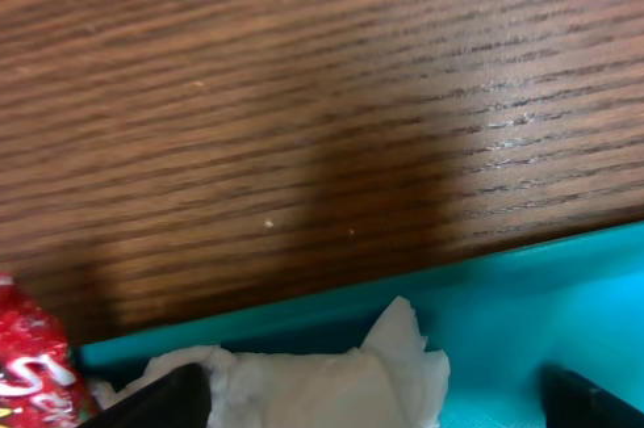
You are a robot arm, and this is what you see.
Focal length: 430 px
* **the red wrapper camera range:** 3.6 in
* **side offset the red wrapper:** Left: 3.0 in
